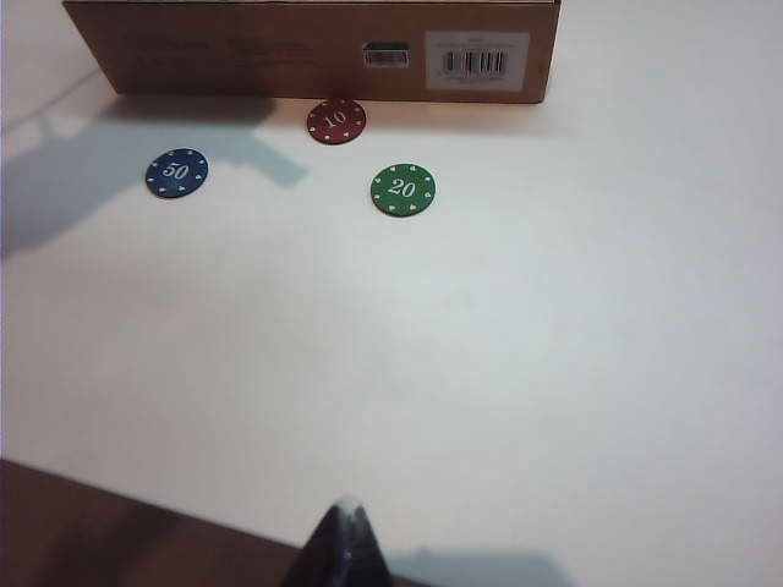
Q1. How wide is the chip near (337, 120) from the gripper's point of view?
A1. roughly 3.9 cm

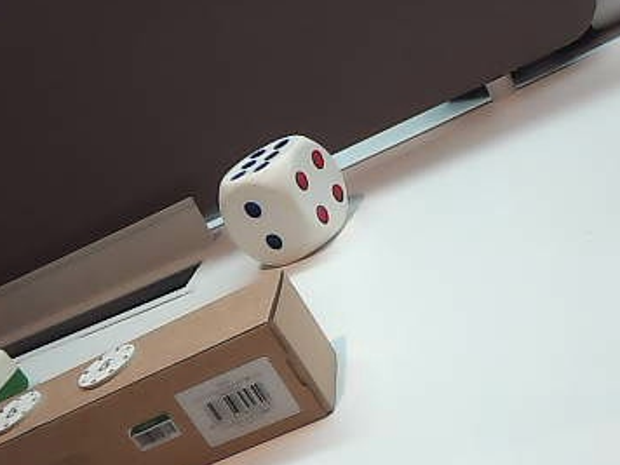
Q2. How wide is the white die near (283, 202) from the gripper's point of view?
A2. roughly 11.0 cm

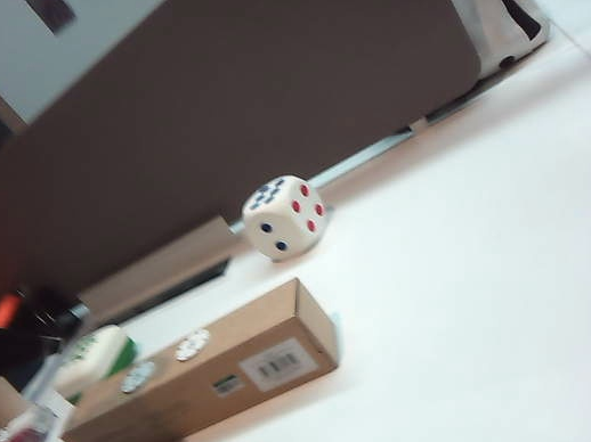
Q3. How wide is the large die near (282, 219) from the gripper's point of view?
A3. roughly 11.1 cm

